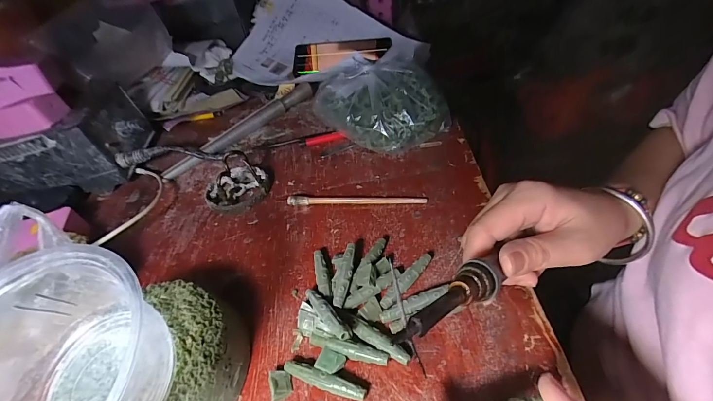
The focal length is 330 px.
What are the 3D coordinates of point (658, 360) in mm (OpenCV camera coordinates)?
(209, 111, 226)

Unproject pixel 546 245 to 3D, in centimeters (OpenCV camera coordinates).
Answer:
(11.5, 2.7, 19.7)

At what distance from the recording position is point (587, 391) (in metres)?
0.281

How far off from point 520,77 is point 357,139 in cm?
169.7

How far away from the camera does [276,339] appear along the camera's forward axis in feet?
0.789

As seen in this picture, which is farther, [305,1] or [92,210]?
[305,1]

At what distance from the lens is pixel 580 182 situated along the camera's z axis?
1535 mm

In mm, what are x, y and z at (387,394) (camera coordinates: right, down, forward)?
(19, 122, 204)

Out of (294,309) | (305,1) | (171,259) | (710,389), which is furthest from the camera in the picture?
(305,1)

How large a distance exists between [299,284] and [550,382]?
18.2cm

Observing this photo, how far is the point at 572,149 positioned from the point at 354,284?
5.352ft

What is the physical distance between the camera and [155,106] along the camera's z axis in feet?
1.583

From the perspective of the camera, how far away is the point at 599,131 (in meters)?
1.493

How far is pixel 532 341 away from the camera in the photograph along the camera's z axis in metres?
0.215

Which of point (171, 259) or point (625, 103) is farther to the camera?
point (625, 103)

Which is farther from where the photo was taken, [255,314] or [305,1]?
[305,1]

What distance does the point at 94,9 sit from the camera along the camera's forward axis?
53.7 centimetres

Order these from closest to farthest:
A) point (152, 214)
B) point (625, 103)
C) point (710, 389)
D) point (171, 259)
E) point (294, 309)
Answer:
1. point (710, 389)
2. point (294, 309)
3. point (171, 259)
4. point (152, 214)
5. point (625, 103)

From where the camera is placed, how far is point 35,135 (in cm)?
34.2

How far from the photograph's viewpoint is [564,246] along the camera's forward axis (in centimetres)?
19.8

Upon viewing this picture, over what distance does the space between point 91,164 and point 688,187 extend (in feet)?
1.782

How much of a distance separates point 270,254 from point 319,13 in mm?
443

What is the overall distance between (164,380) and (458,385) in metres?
0.174
